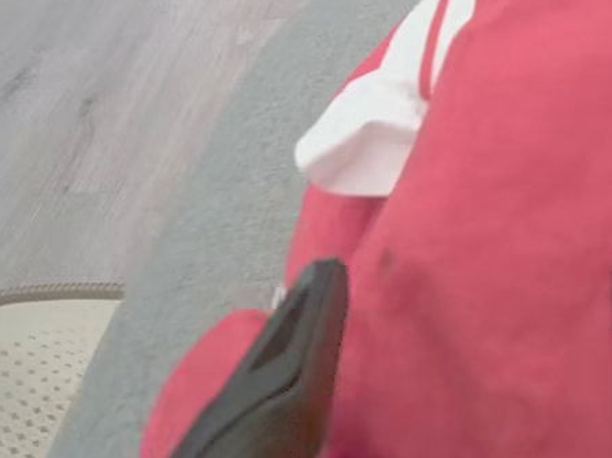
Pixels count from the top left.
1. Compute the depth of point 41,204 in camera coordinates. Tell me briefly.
Roughly 92.8 centimetres from the viewpoint.
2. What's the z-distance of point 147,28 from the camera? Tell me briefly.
About 109.6 centimetres from the camera.
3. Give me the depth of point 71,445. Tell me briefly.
Approximately 23.3 centimetres.
